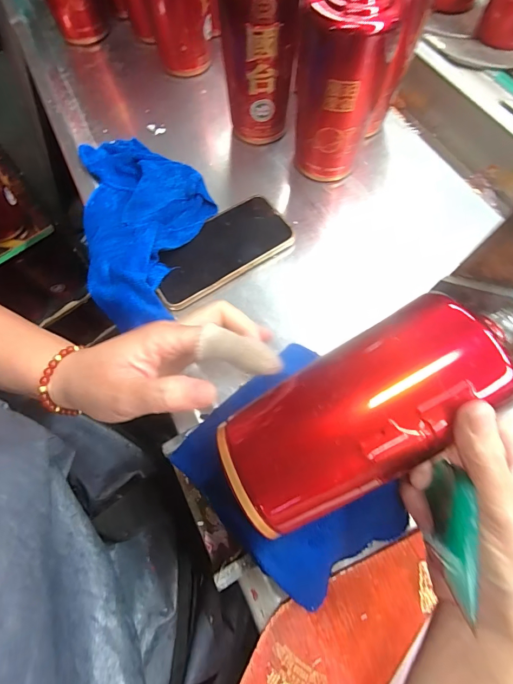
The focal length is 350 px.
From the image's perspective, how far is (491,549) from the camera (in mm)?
189

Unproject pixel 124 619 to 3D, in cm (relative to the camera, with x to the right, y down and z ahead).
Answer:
(-8.8, 18.0, 25.6)

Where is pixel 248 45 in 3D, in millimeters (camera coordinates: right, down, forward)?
(-8, -299, 317)

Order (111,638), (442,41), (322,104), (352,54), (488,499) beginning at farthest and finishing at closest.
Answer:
1. (442,41)
2. (322,104)
3. (352,54)
4. (111,638)
5. (488,499)

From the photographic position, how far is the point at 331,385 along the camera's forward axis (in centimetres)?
22.1

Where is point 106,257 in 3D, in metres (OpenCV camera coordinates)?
(-0.156, -0.092, 0.354)

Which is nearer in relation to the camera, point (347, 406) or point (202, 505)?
point (347, 406)

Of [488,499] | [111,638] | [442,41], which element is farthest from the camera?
[442,41]

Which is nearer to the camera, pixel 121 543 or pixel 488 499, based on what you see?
pixel 488 499

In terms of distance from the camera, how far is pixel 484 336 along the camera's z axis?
0.199m

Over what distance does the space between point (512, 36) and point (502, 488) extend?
1.850 ft

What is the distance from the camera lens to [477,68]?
0.416m

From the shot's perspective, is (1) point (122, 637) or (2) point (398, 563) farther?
(2) point (398, 563)

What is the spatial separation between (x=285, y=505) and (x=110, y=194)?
38.0 centimetres

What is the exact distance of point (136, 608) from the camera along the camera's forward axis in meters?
0.291

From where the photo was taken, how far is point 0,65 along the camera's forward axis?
54.54 inches

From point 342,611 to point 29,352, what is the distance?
0.972 feet

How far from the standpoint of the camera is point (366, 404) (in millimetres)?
214

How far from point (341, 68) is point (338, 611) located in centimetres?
43.7

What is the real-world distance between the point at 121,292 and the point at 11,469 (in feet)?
0.580

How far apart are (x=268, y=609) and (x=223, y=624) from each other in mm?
75

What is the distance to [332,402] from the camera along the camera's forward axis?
21.9 cm

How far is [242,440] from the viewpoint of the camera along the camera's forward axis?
0.224 meters
